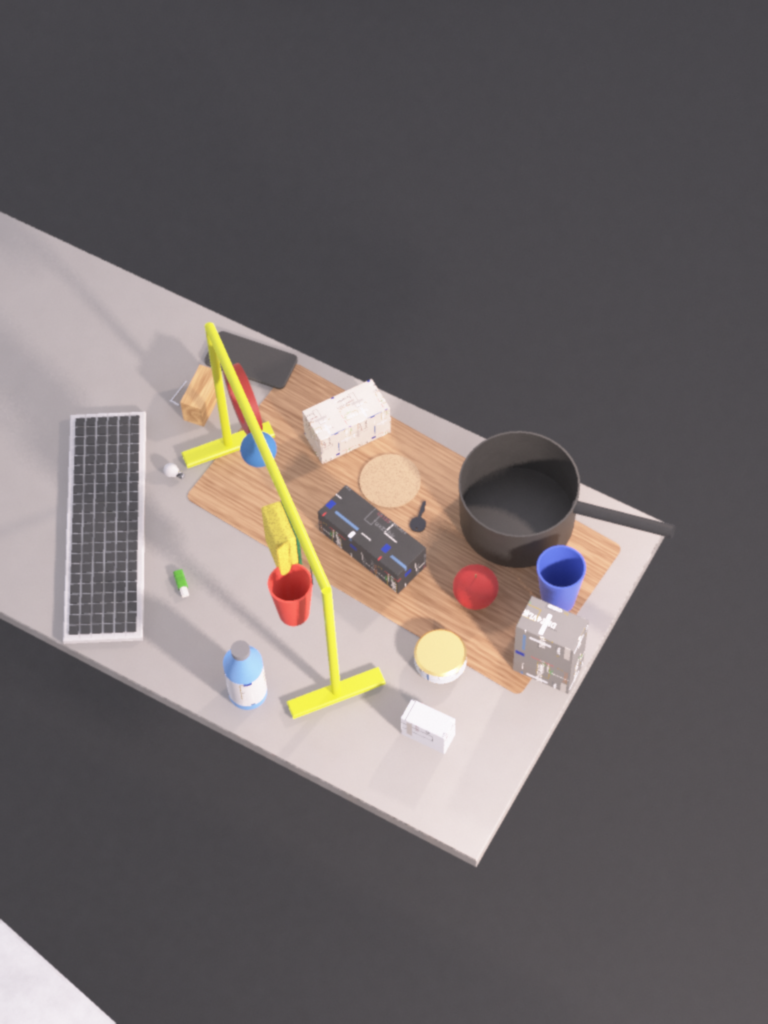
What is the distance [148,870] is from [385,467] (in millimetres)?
1058

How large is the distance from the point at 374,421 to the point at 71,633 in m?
0.623

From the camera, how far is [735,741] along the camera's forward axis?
454.5cm

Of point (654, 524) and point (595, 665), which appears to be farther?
point (595, 665)

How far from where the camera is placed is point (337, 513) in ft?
12.376

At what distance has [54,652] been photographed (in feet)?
15.328

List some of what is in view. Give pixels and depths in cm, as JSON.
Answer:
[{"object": "box", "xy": [550, 644], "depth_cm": 355.6}, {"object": "can", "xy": [440, 656], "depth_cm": 367.8}]

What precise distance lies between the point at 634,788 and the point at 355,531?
41.57 inches

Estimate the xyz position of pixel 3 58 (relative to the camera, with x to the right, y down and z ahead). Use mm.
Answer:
(-907, -1082, 5433)

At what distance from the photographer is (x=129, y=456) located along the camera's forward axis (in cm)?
389.8

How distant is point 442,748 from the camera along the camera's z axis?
361.8cm

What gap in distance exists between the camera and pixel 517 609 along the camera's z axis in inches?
147.85

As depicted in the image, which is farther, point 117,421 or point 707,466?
point 707,466

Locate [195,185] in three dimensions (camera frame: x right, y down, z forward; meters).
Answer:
(-0.433, -0.751, 5.239)

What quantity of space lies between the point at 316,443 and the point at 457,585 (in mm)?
364

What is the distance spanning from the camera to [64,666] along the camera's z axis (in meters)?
4.656

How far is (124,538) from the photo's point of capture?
150.31 inches

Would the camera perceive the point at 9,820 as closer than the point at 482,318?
Yes
